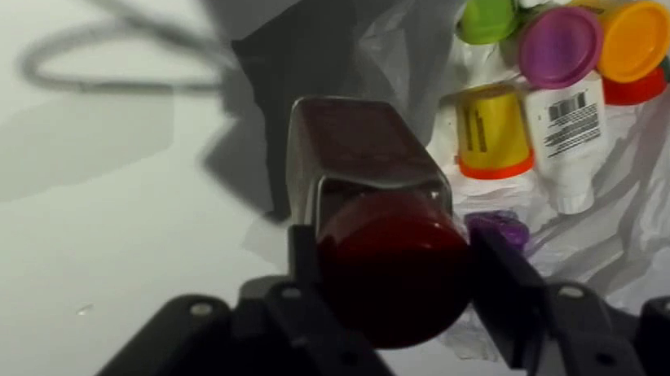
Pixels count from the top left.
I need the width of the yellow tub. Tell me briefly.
Around 46 mm, I'd say.
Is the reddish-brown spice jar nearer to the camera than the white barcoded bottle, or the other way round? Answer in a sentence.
The reddish-brown spice jar sits closer.
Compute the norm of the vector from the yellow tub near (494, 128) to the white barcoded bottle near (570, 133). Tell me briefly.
~61 mm
